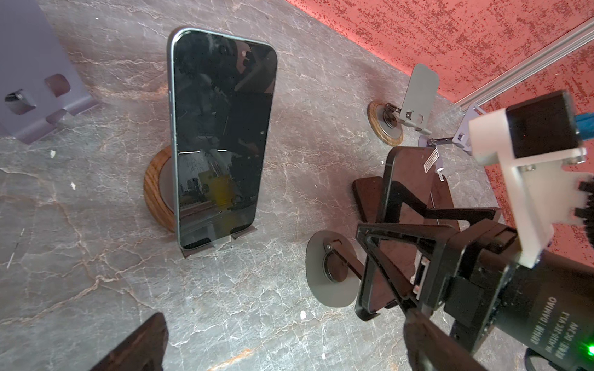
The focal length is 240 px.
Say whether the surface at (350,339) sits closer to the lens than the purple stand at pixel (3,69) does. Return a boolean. false
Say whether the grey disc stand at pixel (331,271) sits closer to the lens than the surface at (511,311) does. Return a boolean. false
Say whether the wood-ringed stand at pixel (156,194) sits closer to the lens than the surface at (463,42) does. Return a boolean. true
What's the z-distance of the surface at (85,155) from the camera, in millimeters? around 194 millimeters
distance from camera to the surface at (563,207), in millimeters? around 147 millimeters
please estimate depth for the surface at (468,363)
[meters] around 0.069 meters
